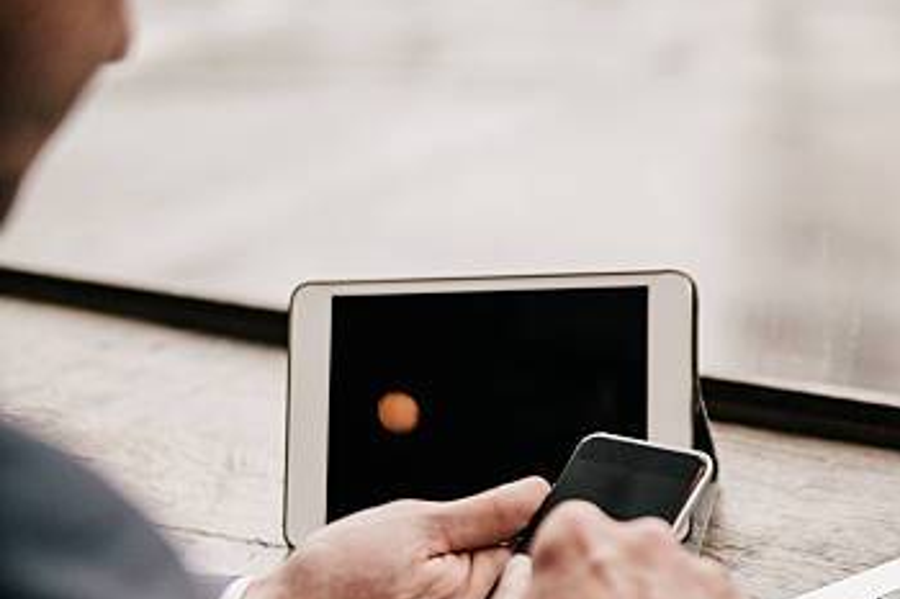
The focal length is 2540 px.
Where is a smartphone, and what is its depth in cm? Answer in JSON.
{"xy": [615, 497], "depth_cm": 107.4}
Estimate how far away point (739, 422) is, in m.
1.32
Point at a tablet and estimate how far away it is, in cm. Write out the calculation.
Location: (477, 384)
Endpoints: (291, 420), (693, 338)
Span in the image = sqrt((693 - 291)**2 + (420 - 338)**2) = 410 px
Physical span ~ 18.7 cm
Distance from the camera = focal length * physical span / span in the image = 2540 * 18.7 / 410 = 115.8 cm
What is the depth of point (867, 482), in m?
1.25
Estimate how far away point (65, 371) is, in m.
1.37
